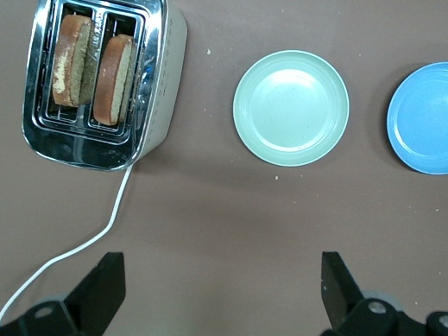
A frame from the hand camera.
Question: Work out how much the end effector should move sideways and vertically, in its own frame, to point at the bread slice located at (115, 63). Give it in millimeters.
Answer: left by 130mm, up by 119mm

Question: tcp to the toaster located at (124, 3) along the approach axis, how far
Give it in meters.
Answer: about 0.243m

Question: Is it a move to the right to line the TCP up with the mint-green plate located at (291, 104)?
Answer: yes

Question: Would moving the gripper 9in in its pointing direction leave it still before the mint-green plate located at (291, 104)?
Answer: yes

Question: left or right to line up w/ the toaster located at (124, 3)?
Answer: left

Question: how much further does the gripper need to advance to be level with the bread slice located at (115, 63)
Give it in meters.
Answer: about 0.205m

